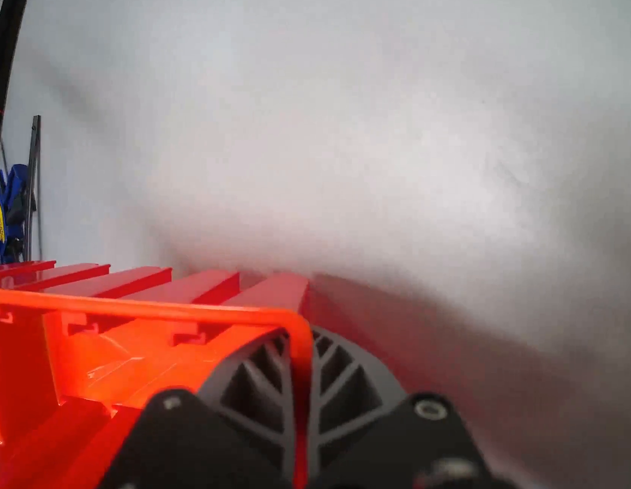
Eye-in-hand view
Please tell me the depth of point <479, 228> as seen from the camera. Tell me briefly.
0.129 metres from the camera.
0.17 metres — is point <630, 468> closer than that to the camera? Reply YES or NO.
YES
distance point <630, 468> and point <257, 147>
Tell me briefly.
I'd say 0.205 metres.
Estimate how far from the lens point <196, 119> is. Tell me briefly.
Somewhere near 0.211 metres.
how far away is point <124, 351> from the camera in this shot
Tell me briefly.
Somewhere near 0.198 metres.
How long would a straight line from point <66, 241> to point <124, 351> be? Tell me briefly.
They're about 0.213 metres apart.
